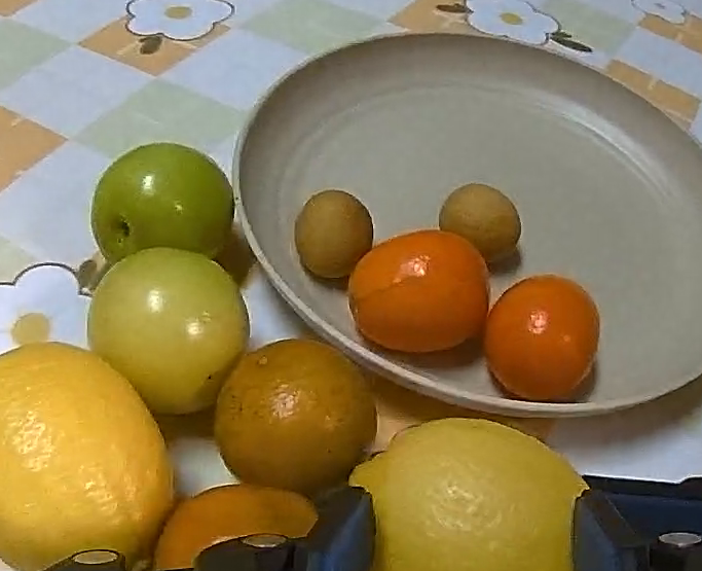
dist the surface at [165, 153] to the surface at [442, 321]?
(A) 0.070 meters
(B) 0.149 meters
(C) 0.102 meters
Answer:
C
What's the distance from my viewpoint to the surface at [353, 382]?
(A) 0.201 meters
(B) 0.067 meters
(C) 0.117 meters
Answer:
A
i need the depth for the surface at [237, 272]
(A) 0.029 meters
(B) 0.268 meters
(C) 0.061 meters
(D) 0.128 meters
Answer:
B
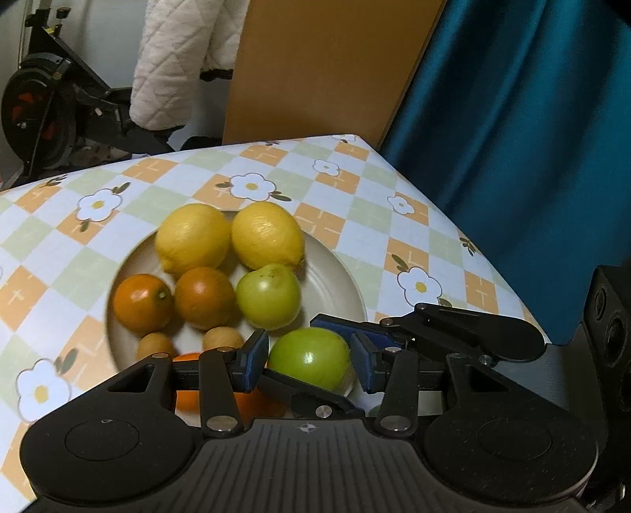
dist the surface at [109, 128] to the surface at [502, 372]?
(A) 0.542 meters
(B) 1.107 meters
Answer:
B
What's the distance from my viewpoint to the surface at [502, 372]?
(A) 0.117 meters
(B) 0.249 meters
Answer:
A
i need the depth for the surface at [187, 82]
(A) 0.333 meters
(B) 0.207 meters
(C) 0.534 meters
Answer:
C
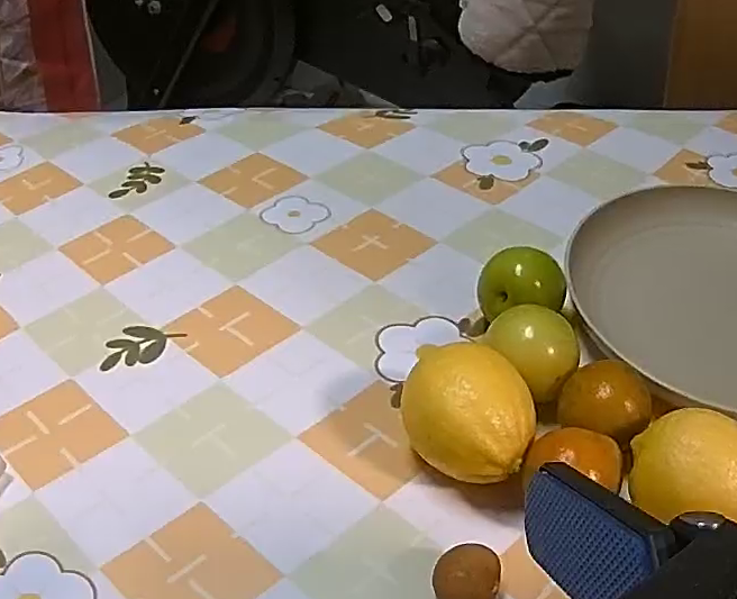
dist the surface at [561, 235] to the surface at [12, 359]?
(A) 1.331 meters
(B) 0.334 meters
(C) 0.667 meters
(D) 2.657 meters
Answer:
B
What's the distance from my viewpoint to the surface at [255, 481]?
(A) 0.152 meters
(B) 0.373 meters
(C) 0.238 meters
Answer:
B
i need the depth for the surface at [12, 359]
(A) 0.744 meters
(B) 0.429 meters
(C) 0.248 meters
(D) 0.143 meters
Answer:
B
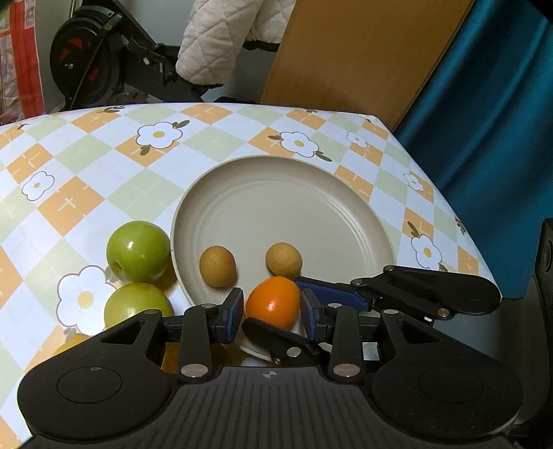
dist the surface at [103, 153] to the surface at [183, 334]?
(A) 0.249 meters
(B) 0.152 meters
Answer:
A
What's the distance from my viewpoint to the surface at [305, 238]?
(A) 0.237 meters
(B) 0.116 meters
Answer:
A
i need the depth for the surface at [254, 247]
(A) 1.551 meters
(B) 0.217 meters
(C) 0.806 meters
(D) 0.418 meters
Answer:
B
